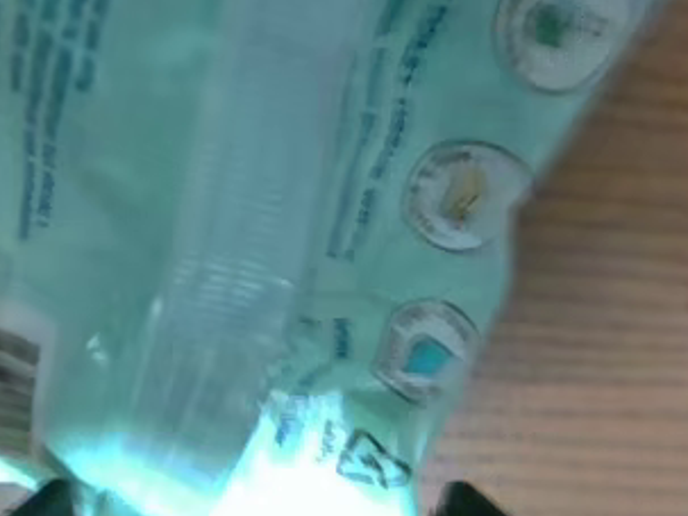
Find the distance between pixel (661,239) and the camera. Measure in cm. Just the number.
10.8

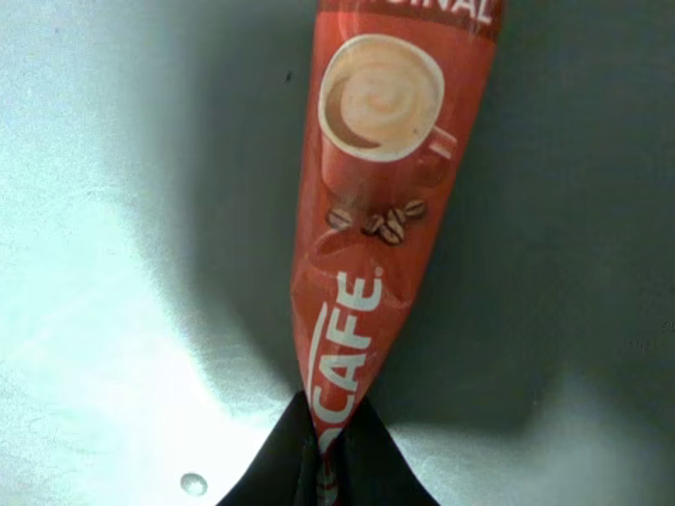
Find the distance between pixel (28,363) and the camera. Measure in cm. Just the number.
9.8

